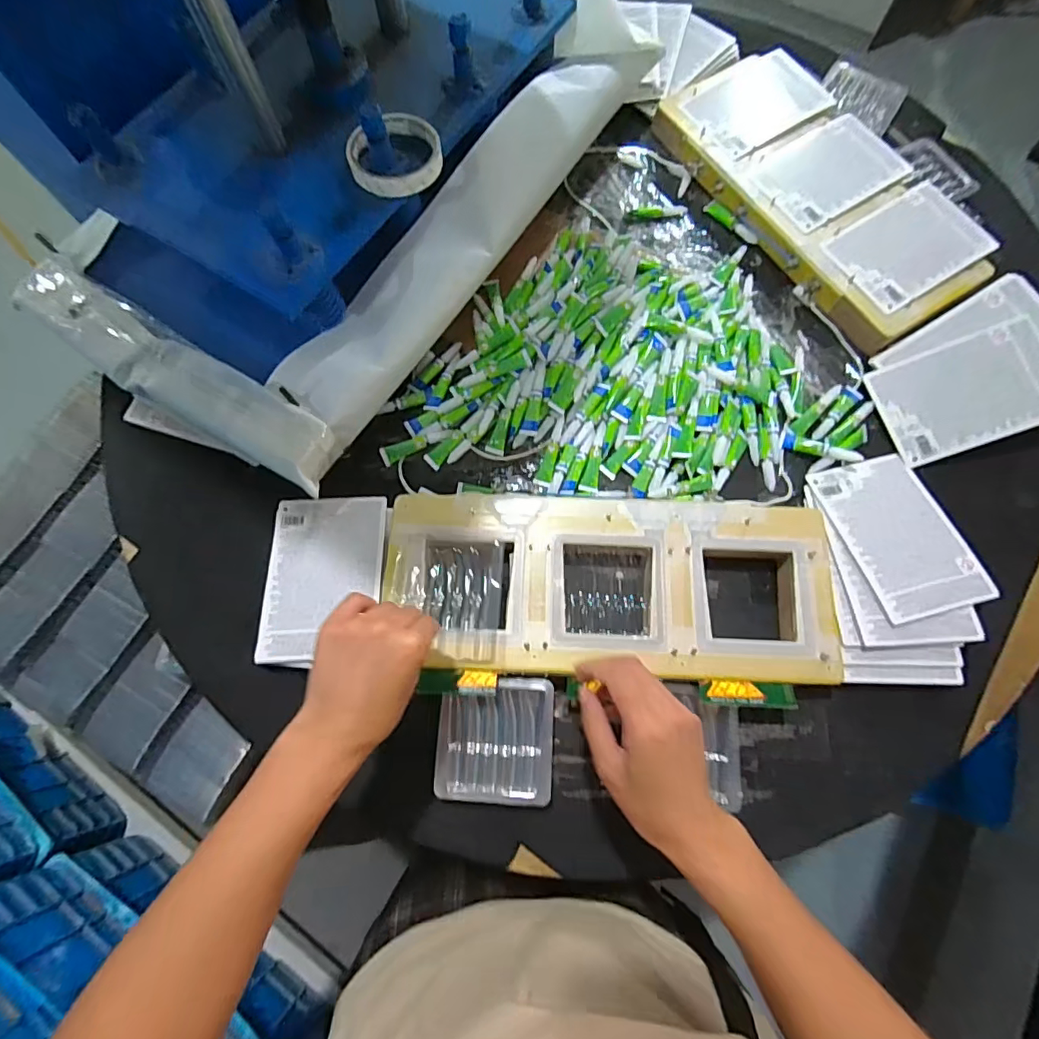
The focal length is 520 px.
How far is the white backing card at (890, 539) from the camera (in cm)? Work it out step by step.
Edge pixels: (845, 465), (947, 612)
Actual span ≈ 18.3 cm
Span in pixels = √((947 − 845)² + (612 − 465)²) = 179 px
Depth = focal length × actual span ÷ span in pixels = 520 × 18.3 ÷ 179 = 53.2 cm
